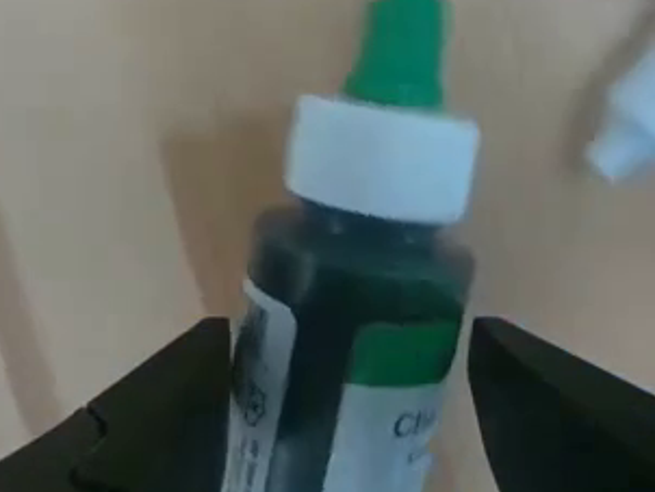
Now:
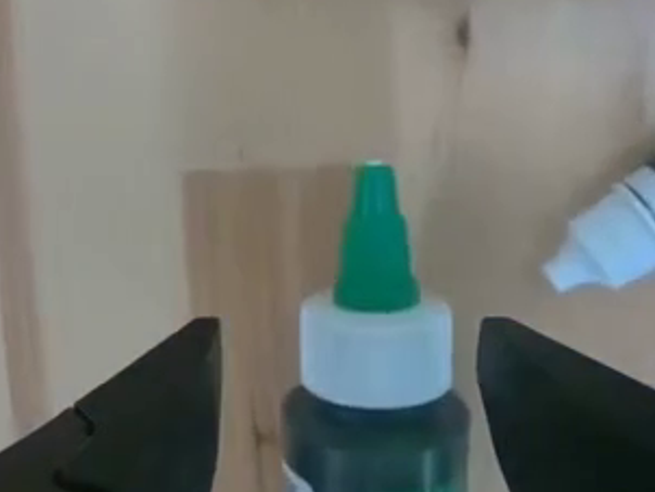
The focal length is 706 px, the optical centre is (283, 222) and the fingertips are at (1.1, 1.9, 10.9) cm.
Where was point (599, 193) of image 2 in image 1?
[639, 49]
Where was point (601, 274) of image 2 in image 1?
out of view
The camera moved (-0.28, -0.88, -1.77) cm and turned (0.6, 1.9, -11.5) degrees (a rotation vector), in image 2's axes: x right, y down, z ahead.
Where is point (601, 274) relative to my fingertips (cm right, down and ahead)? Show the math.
Match in image 1: out of view, so can't triangulate
Depth by eye: about 12.4 cm
Right of the camera = (x - centre x) * depth / focal length = (601 - 283) * 12.4 / 706 = 5.6 cm
Down from the camera = (y - centre y) * depth / focal length = (274 - 222) * 12.4 / 706 = 0.9 cm
Offset = (right, down, depth) - fingertips = (5.6, 0.9, 12.4) - (1.1, 1.9, 10.9) = (4.5, -1.0, 1.5) cm
Would the fingertips close on that exact spot? no
